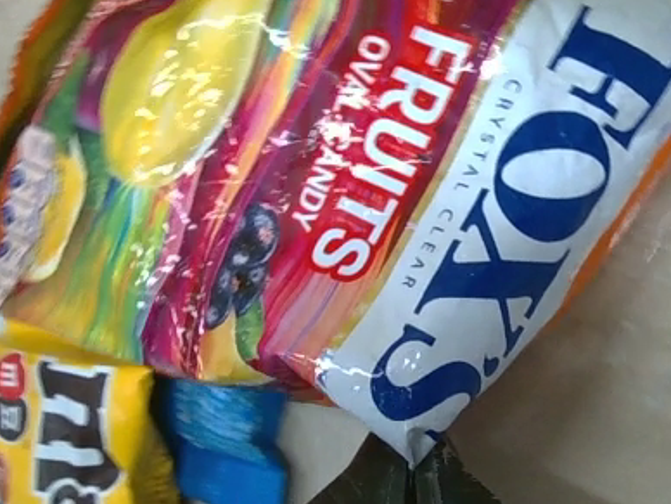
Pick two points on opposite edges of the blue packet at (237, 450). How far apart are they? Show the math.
True size ≈ 2.9 cm
Opposite edges: (169, 442), (280, 455)
Apparent size = sqrt((280 - 169)^2 + (455 - 442)^2) = 112 px
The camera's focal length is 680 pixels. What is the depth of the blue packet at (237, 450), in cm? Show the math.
Depth = focal length * true size / apparent size = 680 * 2.9 / 112 = 17.6 cm
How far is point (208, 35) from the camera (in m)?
0.124
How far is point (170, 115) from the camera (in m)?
0.126
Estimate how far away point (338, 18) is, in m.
0.118
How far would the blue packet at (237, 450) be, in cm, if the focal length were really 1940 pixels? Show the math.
Depth = focal length * true size / apparent size = 1940 * 2.9 / 112 = 50.2 cm
